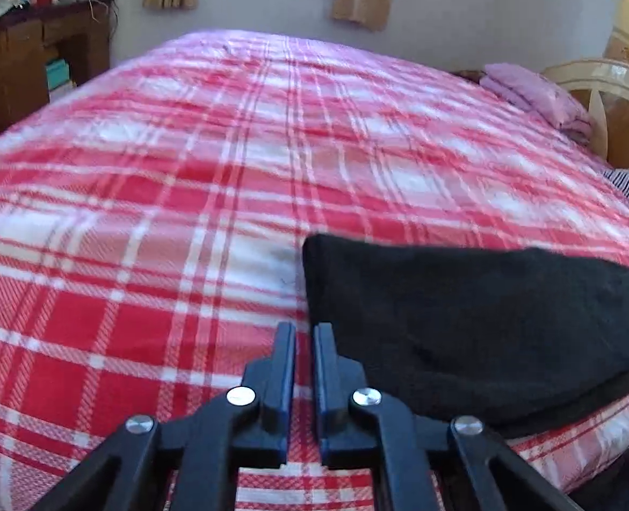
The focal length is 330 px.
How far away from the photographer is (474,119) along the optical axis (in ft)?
2.331

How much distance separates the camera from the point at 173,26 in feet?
5.601

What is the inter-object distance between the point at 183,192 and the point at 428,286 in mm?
193

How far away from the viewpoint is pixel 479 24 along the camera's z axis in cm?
181.4

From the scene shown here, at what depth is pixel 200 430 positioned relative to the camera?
0.064 meters

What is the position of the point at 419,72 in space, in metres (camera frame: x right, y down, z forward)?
(0.437, -0.741, 1.145)

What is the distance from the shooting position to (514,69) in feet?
4.045

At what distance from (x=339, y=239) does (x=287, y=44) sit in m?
1.102

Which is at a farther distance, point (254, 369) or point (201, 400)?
point (201, 400)

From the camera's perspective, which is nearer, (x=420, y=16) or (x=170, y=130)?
(x=170, y=130)

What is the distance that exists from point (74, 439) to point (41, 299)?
3.21 inches

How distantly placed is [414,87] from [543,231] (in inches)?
25.70

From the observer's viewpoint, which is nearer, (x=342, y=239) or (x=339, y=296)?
(x=339, y=296)

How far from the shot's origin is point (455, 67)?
2051mm

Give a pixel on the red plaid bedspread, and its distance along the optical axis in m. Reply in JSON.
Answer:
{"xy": [152, 205], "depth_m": 0.215}

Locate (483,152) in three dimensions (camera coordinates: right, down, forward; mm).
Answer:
(310, -184, 522)

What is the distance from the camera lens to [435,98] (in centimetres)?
77.9

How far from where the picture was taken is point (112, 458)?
0.051 metres
